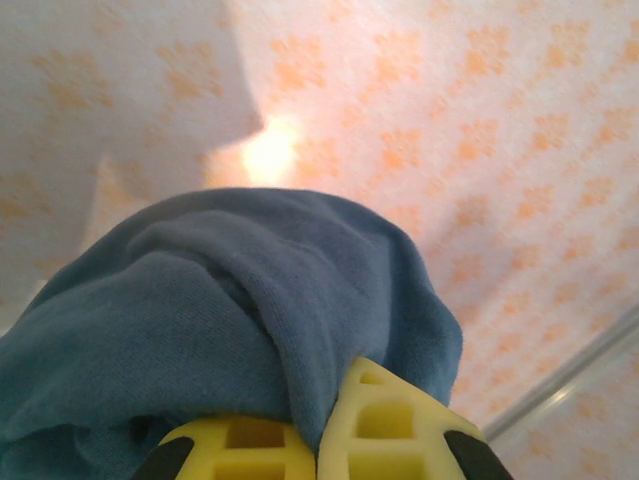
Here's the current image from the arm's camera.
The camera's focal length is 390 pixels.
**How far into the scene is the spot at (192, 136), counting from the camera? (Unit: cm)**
36.2cm.

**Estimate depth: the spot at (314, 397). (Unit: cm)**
6.6cm.

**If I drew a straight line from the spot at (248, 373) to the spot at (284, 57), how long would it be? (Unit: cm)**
33.5cm.

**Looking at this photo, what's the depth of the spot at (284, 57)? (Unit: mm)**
346mm.

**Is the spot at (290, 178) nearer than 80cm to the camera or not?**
Yep.

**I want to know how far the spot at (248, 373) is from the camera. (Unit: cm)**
6.8cm.

